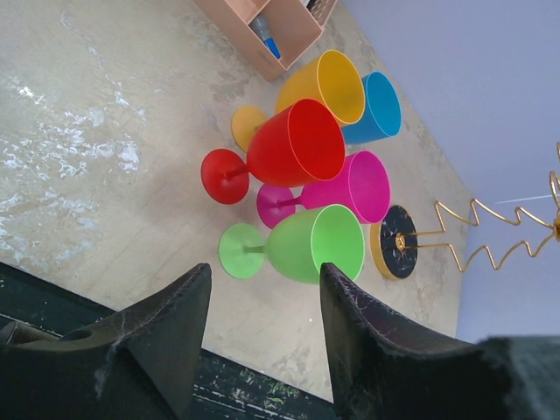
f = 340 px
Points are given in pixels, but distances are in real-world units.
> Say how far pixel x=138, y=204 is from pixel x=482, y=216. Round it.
104 centimetres
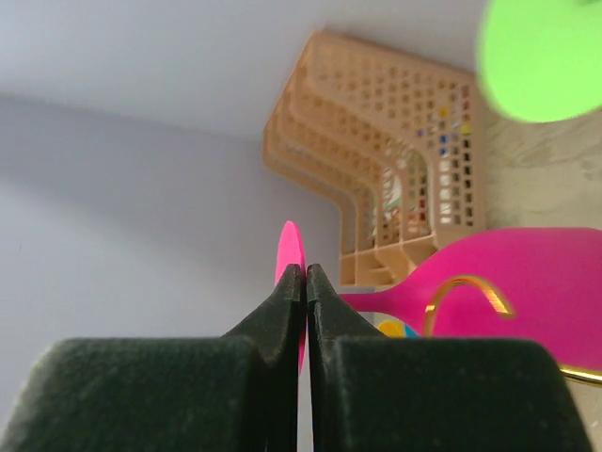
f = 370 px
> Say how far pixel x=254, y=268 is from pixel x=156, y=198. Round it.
25 centimetres
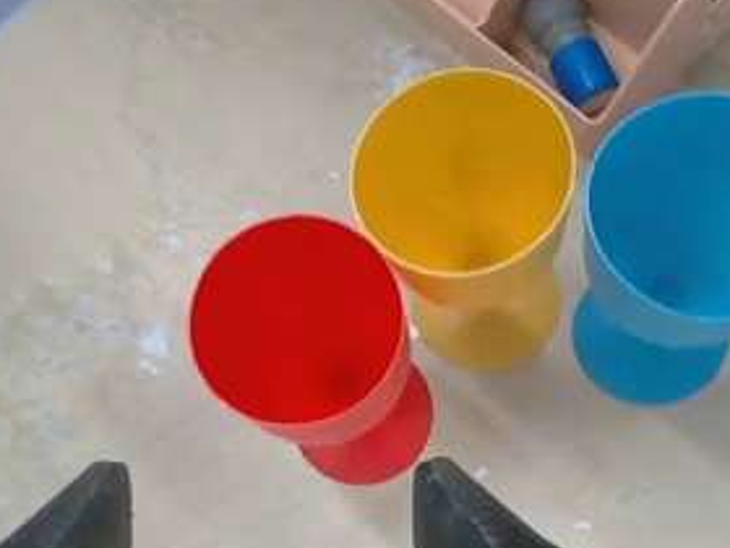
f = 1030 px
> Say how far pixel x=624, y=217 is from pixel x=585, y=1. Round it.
18 centimetres
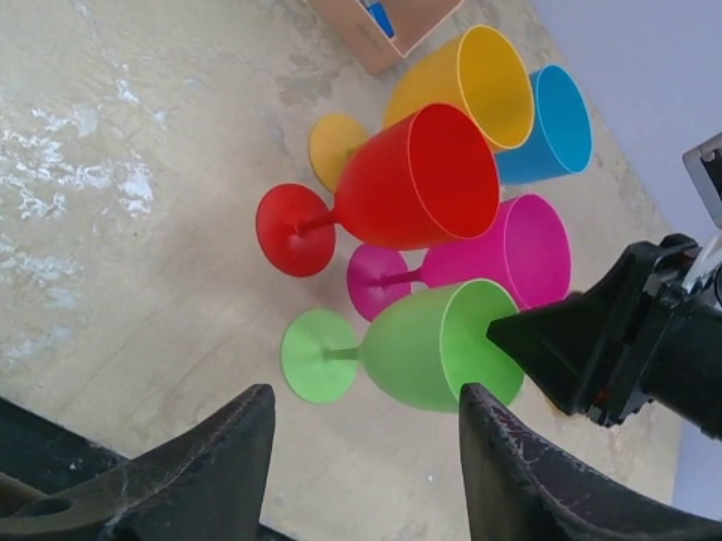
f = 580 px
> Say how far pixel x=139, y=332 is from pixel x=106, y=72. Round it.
17 centimetres
